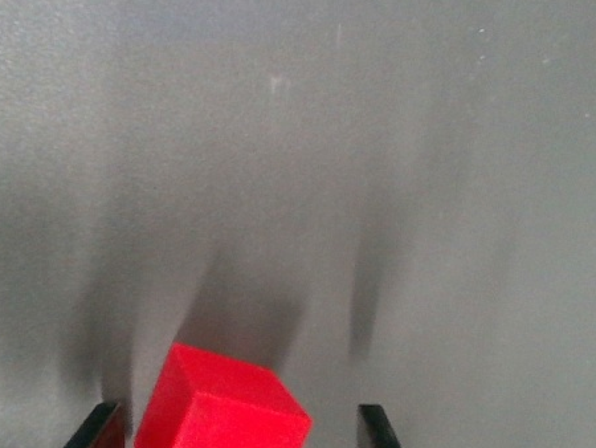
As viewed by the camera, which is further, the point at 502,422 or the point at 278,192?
the point at 502,422

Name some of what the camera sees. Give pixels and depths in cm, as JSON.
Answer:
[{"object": "red cube", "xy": [220, 447], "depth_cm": 11.8}]

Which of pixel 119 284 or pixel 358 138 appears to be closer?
pixel 119 284

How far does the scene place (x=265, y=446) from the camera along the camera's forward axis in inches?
4.82

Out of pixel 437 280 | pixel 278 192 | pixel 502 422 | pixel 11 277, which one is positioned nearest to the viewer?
pixel 11 277

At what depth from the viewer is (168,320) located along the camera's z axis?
0.492ft

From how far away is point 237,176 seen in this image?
6.02 inches

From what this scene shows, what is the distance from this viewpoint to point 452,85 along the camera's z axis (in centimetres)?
17.6

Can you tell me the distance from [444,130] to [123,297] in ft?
0.384

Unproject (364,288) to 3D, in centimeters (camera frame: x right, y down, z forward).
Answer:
(2.2, 2.2, 17.4)

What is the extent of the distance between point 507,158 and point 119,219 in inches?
5.33

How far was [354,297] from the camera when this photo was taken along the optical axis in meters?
0.173

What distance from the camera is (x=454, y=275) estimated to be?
0.187 m

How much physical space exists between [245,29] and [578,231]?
0.149 meters

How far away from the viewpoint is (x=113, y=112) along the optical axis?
5.42 inches

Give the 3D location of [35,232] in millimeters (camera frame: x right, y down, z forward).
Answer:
(-71, 2, 134)

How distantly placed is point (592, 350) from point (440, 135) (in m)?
0.119

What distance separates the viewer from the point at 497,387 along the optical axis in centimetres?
20.2
